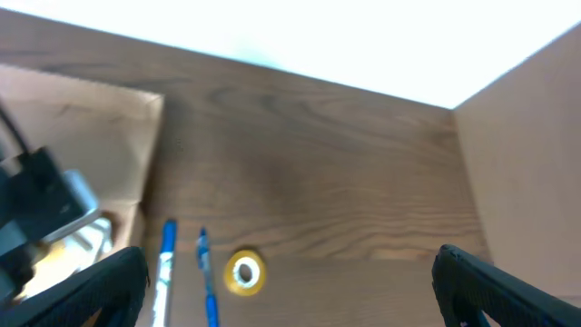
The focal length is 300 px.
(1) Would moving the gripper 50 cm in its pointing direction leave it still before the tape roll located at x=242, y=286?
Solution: no
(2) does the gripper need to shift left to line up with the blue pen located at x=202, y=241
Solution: yes
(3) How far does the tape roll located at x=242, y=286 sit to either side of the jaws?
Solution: left: 6.1 cm
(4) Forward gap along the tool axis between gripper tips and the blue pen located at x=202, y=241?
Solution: about 25.1 cm
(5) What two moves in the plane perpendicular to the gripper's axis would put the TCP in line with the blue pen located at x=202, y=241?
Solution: left: 11.9 cm; down: 19.6 cm
